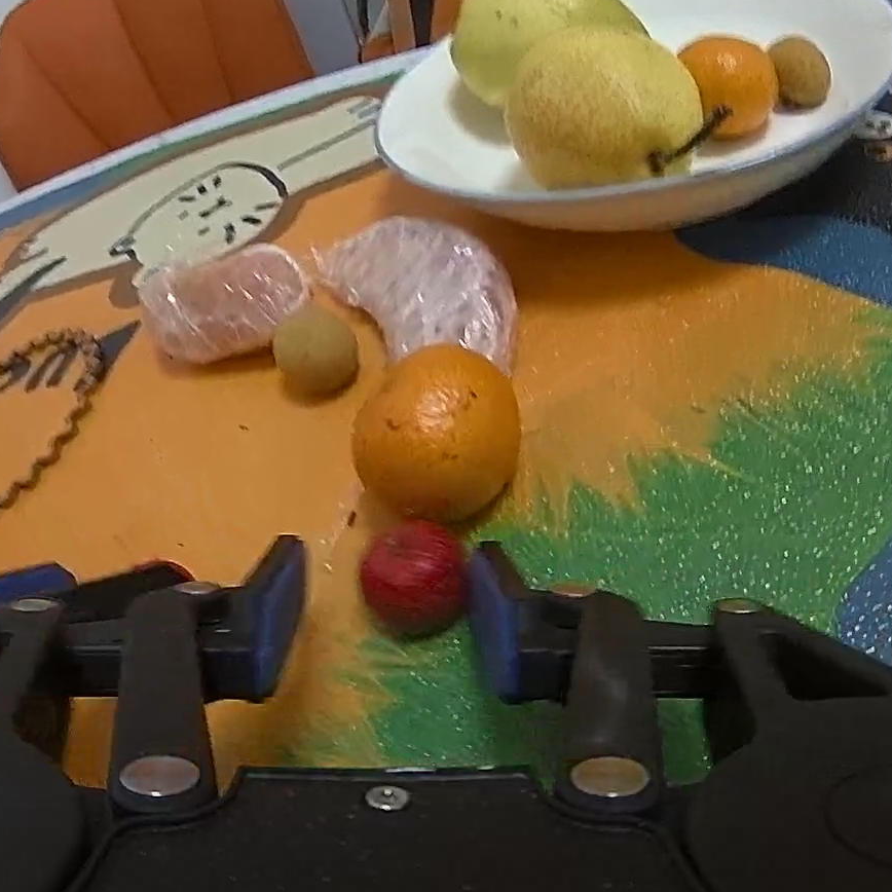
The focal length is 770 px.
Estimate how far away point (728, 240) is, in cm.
22.1
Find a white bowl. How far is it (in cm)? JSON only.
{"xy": [868, 34], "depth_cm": 21.4}
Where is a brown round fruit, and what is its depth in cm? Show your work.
Pixel: (314, 350)
Edge pixels: (284, 314), (343, 392)
Span in pixels = √((343 − 284)² + (392 − 314)²) = 98 px
Actual span ≈ 3.2 cm
Depth = focal length × actual span ÷ span in pixels = 770 × 3.2 ÷ 98 = 25.1 cm
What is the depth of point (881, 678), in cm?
6.7
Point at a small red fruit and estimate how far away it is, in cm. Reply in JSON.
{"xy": [414, 575], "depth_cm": 16.1}
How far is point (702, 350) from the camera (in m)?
0.195
